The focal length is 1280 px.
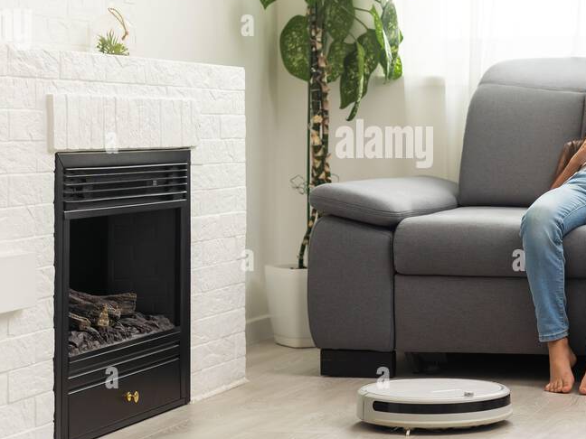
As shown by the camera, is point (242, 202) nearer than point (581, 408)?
No

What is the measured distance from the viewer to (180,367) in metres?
3.29

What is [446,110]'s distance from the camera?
436cm

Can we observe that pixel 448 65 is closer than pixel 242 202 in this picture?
No

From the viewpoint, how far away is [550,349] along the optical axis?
3314 mm

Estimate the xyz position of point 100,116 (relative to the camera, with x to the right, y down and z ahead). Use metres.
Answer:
(-0.43, -0.23, 2.91)

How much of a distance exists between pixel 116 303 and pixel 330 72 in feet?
4.64

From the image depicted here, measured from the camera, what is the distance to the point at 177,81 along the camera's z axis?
10.8 feet

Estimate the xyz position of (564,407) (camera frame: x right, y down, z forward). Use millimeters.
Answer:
(657, 457, 3076)

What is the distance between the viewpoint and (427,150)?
4.41m

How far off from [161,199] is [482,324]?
942 millimetres

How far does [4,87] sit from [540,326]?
150 cm

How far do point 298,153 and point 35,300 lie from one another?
2028mm

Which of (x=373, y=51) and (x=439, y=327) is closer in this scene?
(x=439, y=327)

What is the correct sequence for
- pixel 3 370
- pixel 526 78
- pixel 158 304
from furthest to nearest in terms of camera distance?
pixel 526 78, pixel 158 304, pixel 3 370

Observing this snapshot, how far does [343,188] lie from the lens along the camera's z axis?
3588 millimetres

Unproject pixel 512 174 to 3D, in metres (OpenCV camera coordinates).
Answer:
(0.68, -0.14, 3.94)

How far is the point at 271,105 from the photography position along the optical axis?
15.2 ft

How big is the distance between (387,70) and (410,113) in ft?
0.63

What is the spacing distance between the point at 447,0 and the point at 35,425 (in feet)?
7.52

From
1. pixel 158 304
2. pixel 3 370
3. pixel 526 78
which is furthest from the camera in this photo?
pixel 526 78

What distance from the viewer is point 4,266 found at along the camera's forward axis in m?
2.61

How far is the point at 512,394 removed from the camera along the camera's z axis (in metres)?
3.29
